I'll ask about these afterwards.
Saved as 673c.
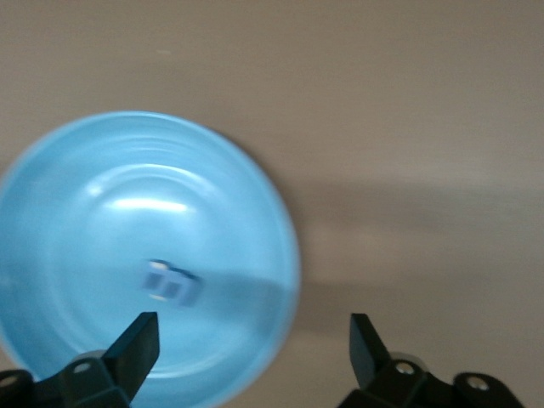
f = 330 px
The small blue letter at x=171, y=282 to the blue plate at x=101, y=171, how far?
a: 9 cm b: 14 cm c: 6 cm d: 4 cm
a: 9 cm
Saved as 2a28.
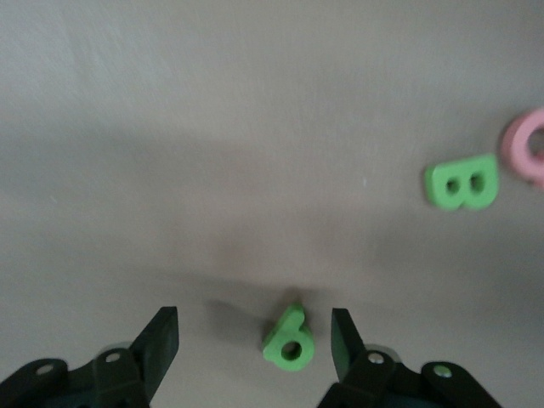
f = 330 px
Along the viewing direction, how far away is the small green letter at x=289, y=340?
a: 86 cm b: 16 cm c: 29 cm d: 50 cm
b: 16 cm
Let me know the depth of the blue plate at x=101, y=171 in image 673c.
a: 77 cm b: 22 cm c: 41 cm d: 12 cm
b: 22 cm
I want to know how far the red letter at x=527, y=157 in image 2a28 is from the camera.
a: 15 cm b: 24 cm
a: 15 cm
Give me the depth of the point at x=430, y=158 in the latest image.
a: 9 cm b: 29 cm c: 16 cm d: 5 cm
c: 16 cm
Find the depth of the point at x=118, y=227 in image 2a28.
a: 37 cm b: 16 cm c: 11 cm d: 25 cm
b: 16 cm
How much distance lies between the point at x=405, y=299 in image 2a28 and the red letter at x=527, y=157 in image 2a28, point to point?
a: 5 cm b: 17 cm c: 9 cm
c: 9 cm
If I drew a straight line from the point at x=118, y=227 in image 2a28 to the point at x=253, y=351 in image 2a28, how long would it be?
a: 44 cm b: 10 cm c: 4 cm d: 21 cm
b: 10 cm
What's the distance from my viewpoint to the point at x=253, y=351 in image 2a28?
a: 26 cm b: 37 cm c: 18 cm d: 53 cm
c: 18 cm
